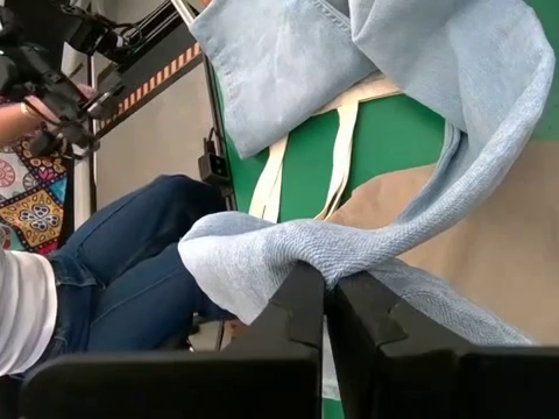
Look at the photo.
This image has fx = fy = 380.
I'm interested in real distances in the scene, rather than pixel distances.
The point at (1, 225) and the point at (528, 370) are 2.682m apart.
The point at (22, 306) and the point at (179, 218) are 0.384m apart.
The point at (167, 121) and the point at (131, 44) are 1.265m apart.
The point at (22, 306) lies at roughly 0.804m from the camera.
Of the point at (167, 121) and the point at (131, 44), the shallower in depth is the point at (131, 44).
